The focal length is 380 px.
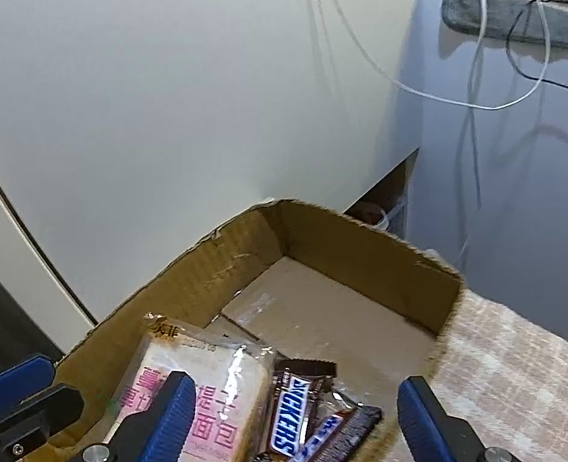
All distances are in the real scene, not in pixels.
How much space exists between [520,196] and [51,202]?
0.688 m

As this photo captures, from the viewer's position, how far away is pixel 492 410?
193 mm

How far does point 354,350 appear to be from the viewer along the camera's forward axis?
0.243 metres

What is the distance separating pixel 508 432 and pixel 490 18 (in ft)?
1.806

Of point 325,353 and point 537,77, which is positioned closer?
point 325,353

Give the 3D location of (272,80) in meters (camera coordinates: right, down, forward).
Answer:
(-0.013, -0.159, 0.376)

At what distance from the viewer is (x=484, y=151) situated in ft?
1.957

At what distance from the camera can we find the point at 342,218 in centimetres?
25.9

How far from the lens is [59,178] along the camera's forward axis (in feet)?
0.821

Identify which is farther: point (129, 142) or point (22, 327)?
point (22, 327)

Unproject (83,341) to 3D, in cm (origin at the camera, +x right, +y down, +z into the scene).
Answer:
(-13.2, 6.8, 21.3)

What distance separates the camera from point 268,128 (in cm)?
39.8

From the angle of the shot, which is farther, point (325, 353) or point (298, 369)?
point (325, 353)

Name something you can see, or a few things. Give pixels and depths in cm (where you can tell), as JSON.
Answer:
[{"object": "bread pack", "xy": [200, 417]}, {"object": "checked cloth", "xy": [566, 387], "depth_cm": 18.9}, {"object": "cardboard box", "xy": [350, 258], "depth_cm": 27.2}]

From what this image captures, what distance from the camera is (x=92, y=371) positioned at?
0.218m

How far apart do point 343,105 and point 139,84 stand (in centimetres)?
28.6

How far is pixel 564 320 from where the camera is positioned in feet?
1.996
